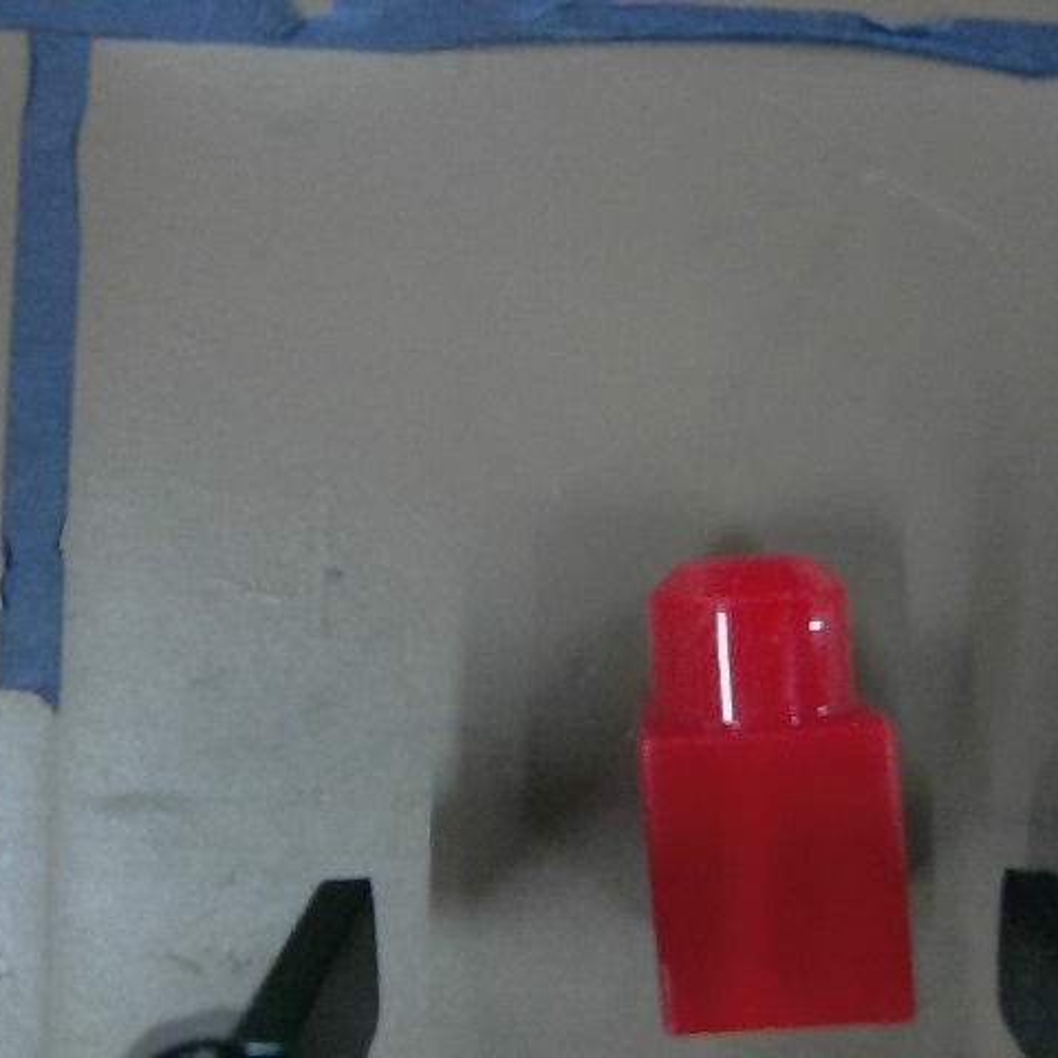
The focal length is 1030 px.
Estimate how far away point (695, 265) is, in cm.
15.2
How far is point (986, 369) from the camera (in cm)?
15.2
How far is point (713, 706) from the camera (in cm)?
12.9
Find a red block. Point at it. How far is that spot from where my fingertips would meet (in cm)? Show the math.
Where the fingertips would meet: pixel (681, 898), depth ≈ 16.0 cm
Red block: pixel (770, 783), depth ≈ 12.4 cm
Ahead = object depth - fingertip depth = 12.4 - 16.0 = -3.6 cm
Right of the fingertips ≈ 0.8 cm
Down from the fingertips ≈ -2.7 cm
Distance = √(ahead² + right² + down²) = √((-3.6)² + 0.8² + (-2.7)²) = 4.6 cm
